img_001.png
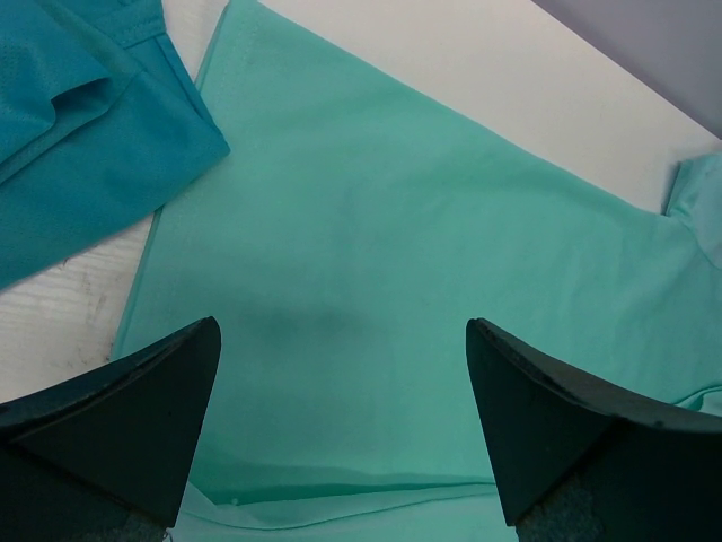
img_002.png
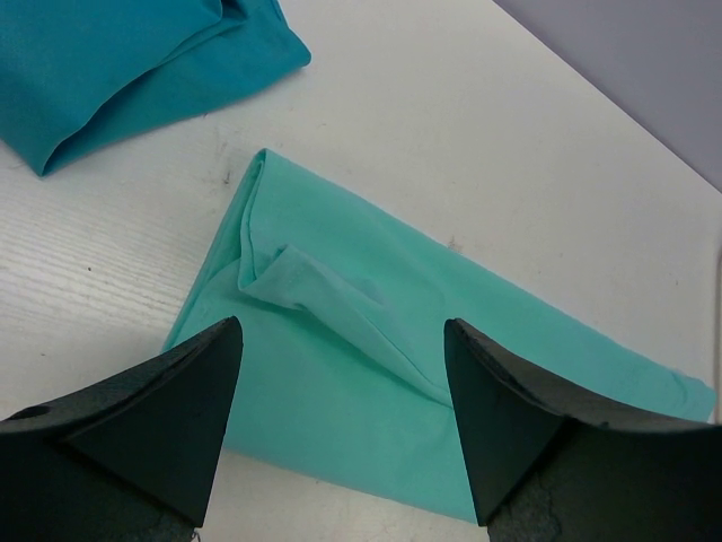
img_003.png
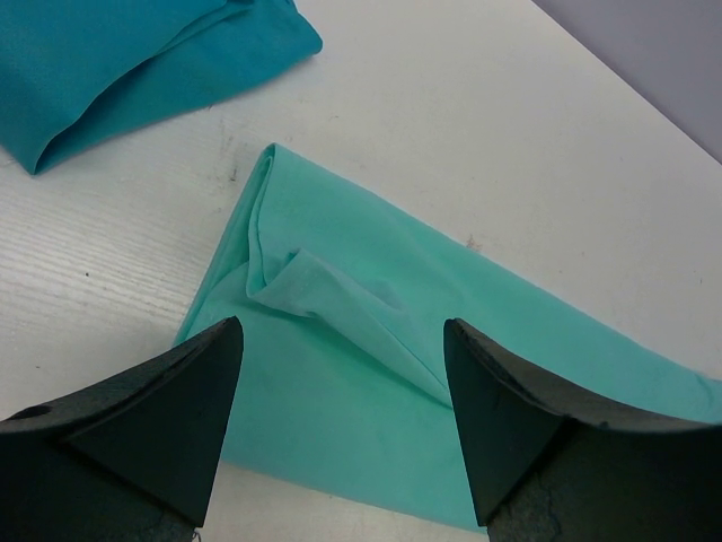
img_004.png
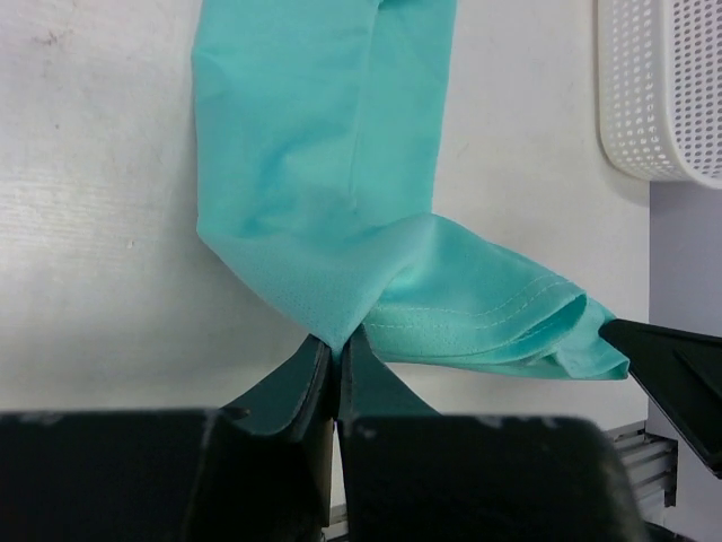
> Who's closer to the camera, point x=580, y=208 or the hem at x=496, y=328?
hem at x=496, y=328
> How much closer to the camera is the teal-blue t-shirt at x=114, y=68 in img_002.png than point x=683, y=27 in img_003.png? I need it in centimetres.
20.2
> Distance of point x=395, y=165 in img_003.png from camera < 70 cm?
yes
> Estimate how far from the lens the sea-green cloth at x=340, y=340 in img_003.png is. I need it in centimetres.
28.8
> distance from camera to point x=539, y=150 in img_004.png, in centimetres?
47.7
